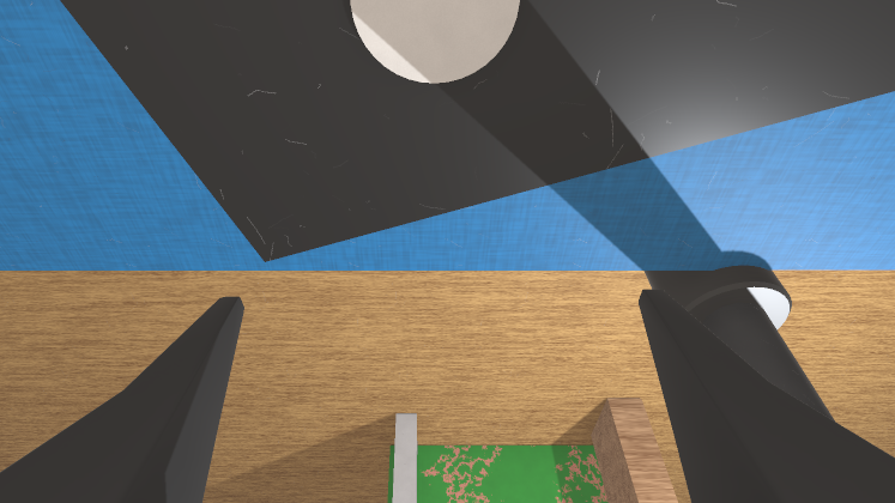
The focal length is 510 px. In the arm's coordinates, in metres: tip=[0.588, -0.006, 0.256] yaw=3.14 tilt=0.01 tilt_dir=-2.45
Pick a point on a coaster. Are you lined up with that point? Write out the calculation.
Coaster: pixel (435, 8)
Going straight down, the gripper lands at: (429, 8)
Error right in the image ≈ 0.003 m
Error up in the image ≈ -0.001 m
Image right, in the arm's axes = (cos(yaw), sin(yaw)) = (cos(3.14), sin(3.14)) = (-1.000, 0.002)
Image up, in the arm's axes = (-sin(yaw), cos(yaw)) = (-0.002, -1.000)
Move = error right * image right + error up * image up = 0.003 * (-1.000, 0.002) + (-0.001) * (-0.002, -1.000) = (-0.003, 0.001) m
Goal = tip + move = (0.588, -0.006) + (-0.003, 0.001) = (0.585, -0.005) m
Distance to move = sqrt((-0.003)^2 + 0.001^2) = 0.003 m
Lined up (within 0.02 m)? 0.003 < 0.02, so yes
